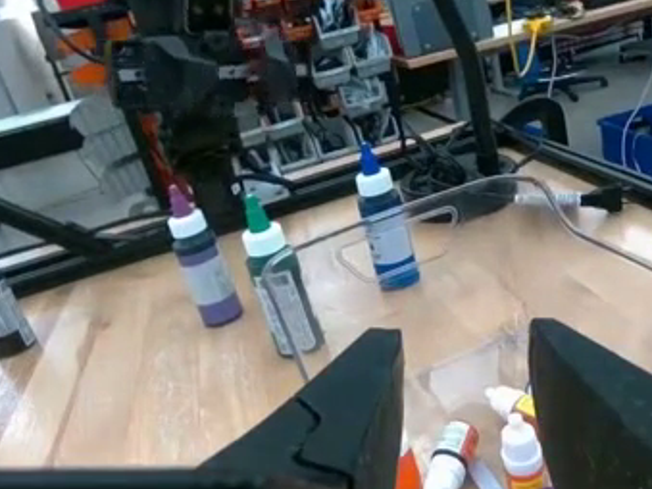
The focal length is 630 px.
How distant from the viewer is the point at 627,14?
2391 millimetres

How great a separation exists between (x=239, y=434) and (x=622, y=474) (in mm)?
351

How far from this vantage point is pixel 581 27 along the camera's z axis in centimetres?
228.3

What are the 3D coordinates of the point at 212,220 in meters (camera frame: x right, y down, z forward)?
(-0.128, -0.028, 0.742)

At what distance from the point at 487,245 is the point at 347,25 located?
1.92m

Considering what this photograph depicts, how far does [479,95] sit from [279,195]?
0.942 feet

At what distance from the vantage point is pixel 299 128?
2373 mm

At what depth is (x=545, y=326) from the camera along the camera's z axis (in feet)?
0.33

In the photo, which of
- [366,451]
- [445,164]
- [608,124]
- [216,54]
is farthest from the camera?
[608,124]

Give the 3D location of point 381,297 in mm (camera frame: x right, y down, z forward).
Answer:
(45, 41, 486)

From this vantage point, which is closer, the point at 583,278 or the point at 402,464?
the point at 402,464

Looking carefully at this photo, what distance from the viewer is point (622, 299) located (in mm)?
387

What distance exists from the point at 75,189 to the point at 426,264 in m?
3.14

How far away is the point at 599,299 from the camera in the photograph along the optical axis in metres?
0.40

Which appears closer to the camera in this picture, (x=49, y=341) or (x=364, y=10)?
(x=49, y=341)

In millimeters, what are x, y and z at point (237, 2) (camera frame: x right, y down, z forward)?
(-81, -227, 598)

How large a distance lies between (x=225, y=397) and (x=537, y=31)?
2.13m

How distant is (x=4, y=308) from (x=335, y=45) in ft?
6.12

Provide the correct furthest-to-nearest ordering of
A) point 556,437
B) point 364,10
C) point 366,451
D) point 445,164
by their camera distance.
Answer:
point 364,10 → point 445,164 → point 556,437 → point 366,451

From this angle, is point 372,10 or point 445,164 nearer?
point 445,164

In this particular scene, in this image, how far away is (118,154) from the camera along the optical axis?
278.8cm

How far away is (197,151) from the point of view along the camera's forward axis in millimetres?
714

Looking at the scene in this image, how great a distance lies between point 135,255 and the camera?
75.9 centimetres
